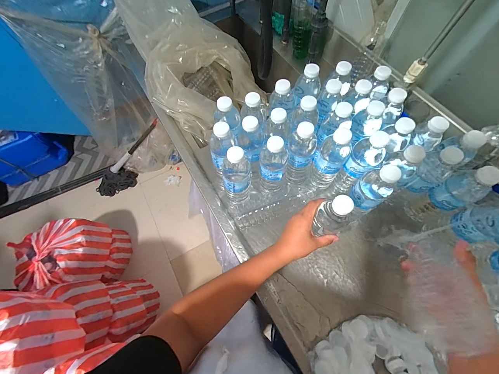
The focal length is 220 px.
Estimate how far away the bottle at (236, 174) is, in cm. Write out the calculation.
Edges: (235, 146), (237, 204)
Actual span ≈ 12.8 cm
Span in the image = √((237 - 235)² + (204 - 146)²) = 58 px
Distance = focal length · actual span / span in the image = 220 · 12.8 / 58 = 48.6 cm
